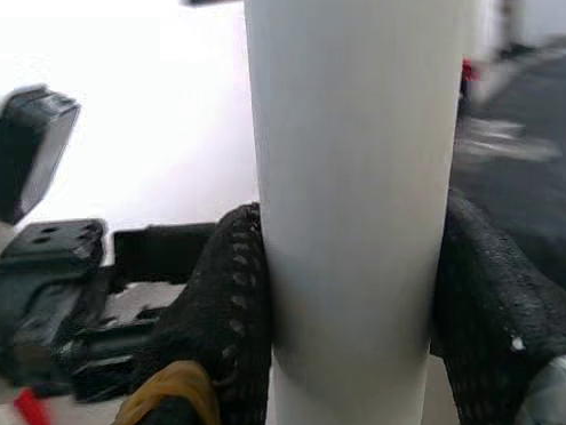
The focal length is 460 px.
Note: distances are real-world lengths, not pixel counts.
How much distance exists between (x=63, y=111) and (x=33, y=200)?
3.0 centimetres

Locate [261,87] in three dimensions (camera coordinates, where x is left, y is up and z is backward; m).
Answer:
(0.003, 0.019, -0.069)

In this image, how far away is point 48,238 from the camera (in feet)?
0.539

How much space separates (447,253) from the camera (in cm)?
7.6

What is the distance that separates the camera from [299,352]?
0.083 meters

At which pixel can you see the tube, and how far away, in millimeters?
(352,173), 65 millimeters

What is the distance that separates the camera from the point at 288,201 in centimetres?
7.1

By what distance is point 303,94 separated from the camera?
0.064 m

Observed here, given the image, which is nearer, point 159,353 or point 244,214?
point 159,353

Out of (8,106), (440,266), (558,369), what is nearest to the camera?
(558,369)

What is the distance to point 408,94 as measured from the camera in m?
0.061

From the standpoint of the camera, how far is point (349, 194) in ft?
0.217

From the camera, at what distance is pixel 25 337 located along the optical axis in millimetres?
137

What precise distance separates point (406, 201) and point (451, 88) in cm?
1.8

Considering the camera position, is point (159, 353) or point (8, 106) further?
point (8, 106)

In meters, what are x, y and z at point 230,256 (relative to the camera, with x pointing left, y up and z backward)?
(0.009, -0.007, -0.077)

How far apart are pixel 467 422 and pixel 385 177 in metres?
0.040

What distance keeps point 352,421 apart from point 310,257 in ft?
0.122
